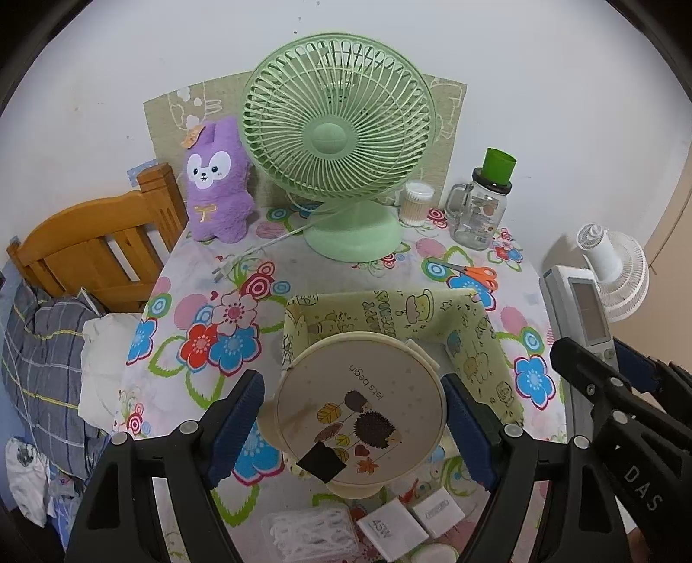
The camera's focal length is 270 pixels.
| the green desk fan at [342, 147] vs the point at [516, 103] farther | The point at [516, 103]. |
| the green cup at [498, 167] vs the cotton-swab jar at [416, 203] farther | The cotton-swab jar. |
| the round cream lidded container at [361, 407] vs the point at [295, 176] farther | The point at [295, 176]. |
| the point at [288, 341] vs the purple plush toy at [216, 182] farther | The purple plush toy at [216, 182]. |
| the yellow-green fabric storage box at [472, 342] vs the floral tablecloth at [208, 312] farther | The floral tablecloth. |
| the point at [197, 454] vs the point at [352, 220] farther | The point at [352, 220]. |
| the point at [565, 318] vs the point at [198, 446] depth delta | 4.2 centimeters. |
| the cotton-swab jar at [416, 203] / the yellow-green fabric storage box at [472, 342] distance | 29.0 centimeters. |
